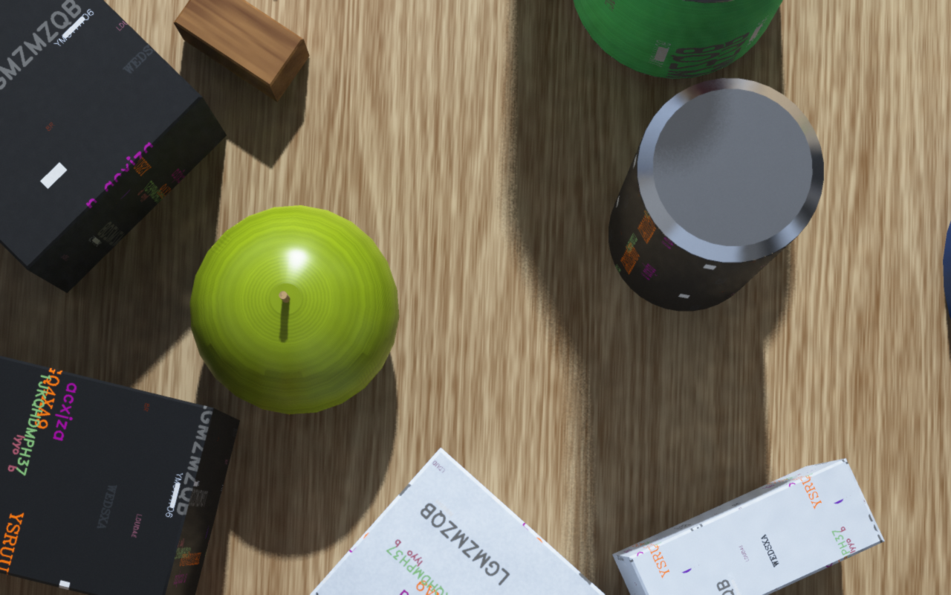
Along the camera's viewing axis, the spot at pixel column 239, row 293 is 632 mm out.
Comparing how far the block near column 244, row 42 and the can near column 714, row 193 are from the camera, the farther is the block.
The estimated depth of the box near column 758, row 538 from the camera is 608 mm.
Along the camera's viewing axis, the spot at pixel column 117, row 475 is 615 mm out.
Measured from the camera, the spot at pixel column 54, row 121 is 636 mm away.
In this image, the spot at pixel column 949, row 375 is behind the spot at pixel column 784, row 114 by roughly 126 mm.
